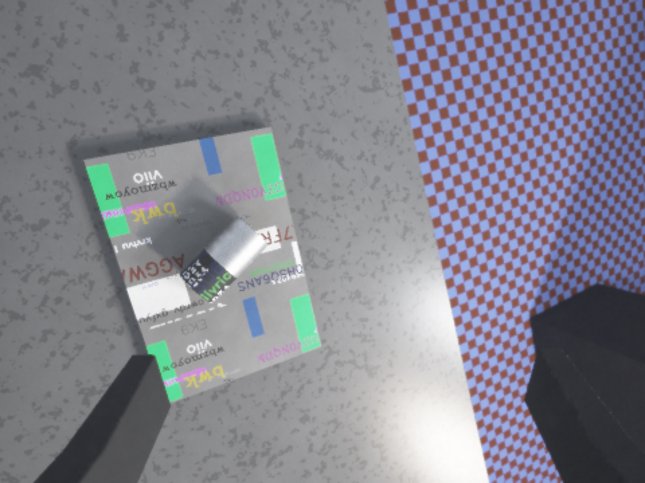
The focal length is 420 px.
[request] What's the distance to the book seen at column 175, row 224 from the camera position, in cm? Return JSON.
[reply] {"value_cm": 33.0}
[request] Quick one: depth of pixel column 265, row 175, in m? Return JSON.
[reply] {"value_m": 0.347}
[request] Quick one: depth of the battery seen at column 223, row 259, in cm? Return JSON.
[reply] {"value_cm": 31.4}
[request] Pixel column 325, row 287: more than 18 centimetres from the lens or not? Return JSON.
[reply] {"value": true}
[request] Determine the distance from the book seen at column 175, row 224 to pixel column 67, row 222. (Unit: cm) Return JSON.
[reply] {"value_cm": 7.2}
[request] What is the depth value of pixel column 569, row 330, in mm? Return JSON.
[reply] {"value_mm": 1338}
